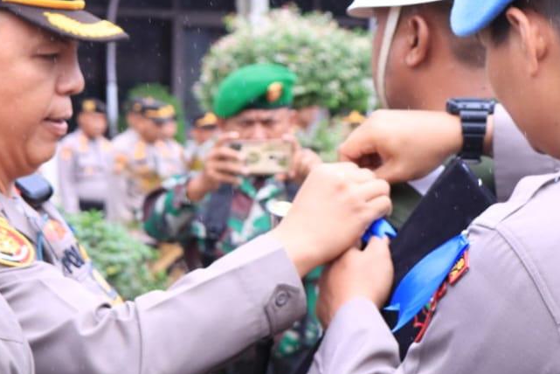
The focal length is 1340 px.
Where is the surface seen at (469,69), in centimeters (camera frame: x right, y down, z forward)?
(32, -20, 229)

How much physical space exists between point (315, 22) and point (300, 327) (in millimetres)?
3279

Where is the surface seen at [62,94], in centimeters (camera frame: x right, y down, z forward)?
(-41, -17, 251)

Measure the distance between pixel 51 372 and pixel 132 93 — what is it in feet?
38.3

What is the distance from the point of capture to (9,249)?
7.18 ft

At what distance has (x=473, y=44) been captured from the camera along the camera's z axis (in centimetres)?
229

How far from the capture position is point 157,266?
238 inches

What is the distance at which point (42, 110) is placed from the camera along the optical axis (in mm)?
2443

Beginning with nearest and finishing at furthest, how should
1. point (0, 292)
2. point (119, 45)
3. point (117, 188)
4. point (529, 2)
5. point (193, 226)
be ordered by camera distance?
point (529, 2) < point (0, 292) < point (193, 226) < point (117, 188) < point (119, 45)

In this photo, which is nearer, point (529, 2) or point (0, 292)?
point (529, 2)

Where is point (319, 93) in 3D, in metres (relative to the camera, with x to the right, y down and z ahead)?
(0.20, -0.48, 7.02)

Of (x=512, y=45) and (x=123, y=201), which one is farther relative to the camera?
(x=123, y=201)

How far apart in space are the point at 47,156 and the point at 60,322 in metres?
0.49

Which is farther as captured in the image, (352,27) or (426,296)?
(352,27)

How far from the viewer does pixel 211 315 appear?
2.11 m

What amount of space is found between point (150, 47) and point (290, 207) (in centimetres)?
1359

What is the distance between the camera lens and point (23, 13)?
240cm

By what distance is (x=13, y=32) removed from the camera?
2404 mm

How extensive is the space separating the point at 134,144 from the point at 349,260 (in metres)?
11.0

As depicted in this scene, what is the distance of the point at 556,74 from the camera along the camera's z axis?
1778 millimetres

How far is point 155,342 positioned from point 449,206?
0.50 metres

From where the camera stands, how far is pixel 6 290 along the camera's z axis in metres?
2.13

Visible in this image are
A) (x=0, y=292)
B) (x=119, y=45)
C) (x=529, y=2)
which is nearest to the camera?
(x=529, y=2)
